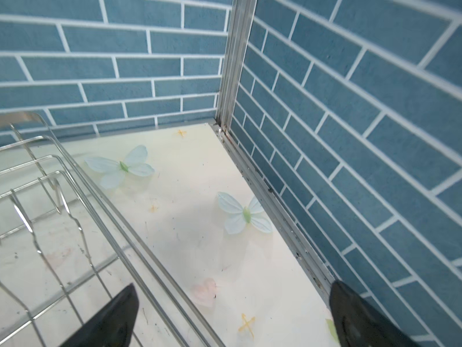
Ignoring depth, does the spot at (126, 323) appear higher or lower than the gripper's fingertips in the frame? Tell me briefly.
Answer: The spot at (126, 323) is lower in the frame.
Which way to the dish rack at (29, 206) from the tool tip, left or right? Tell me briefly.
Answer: Left, I think.
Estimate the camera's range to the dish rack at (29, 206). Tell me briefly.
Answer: Roughly 0.285 meters from the viewpoint.
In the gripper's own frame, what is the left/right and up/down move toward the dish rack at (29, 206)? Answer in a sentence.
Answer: Move 0.293 meters left and 0.071 meters down.
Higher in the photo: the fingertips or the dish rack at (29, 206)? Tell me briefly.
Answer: The dish rack at (29, 206) is higher in the photo.
